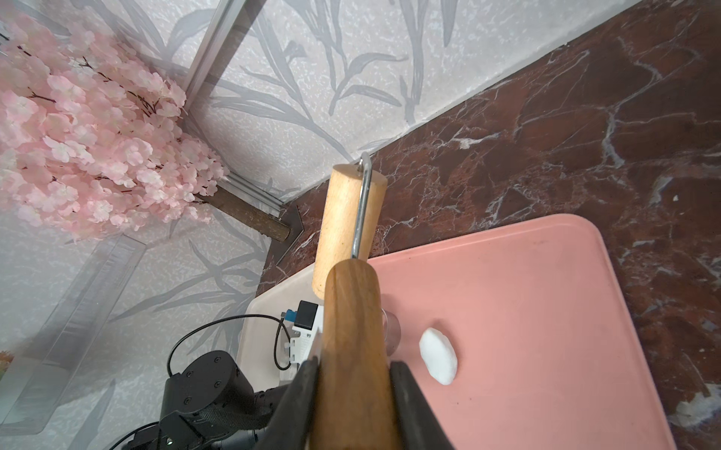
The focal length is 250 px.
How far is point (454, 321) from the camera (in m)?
0.341
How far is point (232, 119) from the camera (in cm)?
67.7
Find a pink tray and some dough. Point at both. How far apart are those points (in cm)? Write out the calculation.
Pink tray: pixel (516, 289), depth ≈ 30.5 cm
Dough: pixel (436, 349), depth ≈ 31.5 cm
Difference in the image plane ≈ 11.7 cm
Depth difference = 31.5 - 30.5 = 1.0 cm
Straight-line distance = √(difference in the image plane² + depth difference²) = √(11.7² + 1.0²) = 11.7 cm
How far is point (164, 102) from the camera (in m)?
0.552
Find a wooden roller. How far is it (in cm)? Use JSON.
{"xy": [346, 177], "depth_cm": 14.9}
